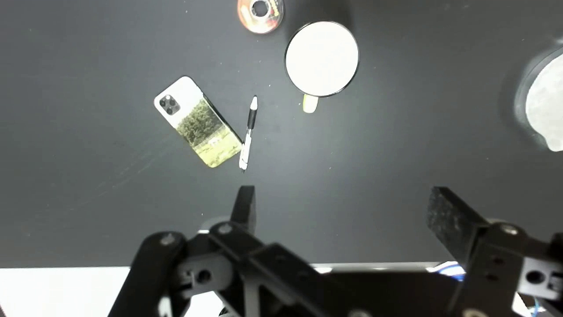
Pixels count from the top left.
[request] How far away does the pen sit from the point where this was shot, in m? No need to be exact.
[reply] Looks like 0.53 m.
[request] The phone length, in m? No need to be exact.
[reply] I make the phone about 0.15 m.
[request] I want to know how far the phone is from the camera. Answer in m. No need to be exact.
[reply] About 0.53 m.
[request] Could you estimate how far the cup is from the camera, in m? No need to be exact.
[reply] Approximately 0.41 m.
